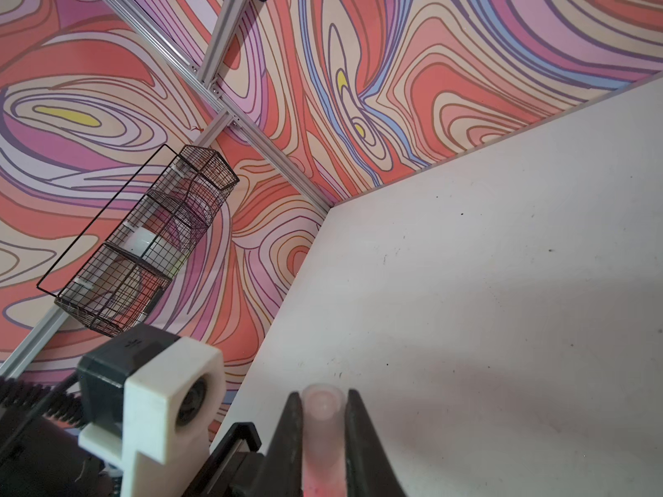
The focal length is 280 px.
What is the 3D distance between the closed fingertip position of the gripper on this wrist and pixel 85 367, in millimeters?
85

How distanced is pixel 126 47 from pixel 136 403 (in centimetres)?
81.2

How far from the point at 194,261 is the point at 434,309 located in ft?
1.791

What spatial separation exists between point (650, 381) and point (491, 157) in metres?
0.345

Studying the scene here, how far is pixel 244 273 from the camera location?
725 mm

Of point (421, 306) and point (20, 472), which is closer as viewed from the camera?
point (20, 472)

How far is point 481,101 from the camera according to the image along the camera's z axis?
48.0 centimetres

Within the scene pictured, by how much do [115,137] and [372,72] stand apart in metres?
0.554

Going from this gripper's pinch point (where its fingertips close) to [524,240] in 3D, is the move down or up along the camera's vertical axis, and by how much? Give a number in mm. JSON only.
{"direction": "up", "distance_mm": 59}

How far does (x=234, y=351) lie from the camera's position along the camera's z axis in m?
0.689

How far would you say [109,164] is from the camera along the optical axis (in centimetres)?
57.1

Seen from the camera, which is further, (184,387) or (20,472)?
(20,472)

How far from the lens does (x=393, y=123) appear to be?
58.4 cm

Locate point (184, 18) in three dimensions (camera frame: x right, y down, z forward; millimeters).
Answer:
(-323, -473, 592)

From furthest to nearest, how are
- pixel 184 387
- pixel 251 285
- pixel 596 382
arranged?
pixel 251 285 > pixel 596 382 > pixel 184 387

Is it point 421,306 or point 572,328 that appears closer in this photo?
point 572,328

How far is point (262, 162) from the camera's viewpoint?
2.591 feet

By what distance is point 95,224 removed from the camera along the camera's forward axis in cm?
54.4

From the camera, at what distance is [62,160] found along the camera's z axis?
1.721 ft

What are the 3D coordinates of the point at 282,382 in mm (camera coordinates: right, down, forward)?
(-94, 235, 517)

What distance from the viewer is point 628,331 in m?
0.233

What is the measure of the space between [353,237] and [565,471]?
0.485 meters

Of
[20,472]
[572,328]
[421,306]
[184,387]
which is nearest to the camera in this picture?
[184,387]

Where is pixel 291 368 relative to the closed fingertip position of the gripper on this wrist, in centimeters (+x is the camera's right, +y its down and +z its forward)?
(-7.2, 16.2, 42.9)

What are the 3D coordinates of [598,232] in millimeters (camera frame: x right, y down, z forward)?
(266, -16, 291)

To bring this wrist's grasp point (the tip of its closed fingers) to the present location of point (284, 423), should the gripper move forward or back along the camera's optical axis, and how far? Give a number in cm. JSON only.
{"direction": "back", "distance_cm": 1.8}
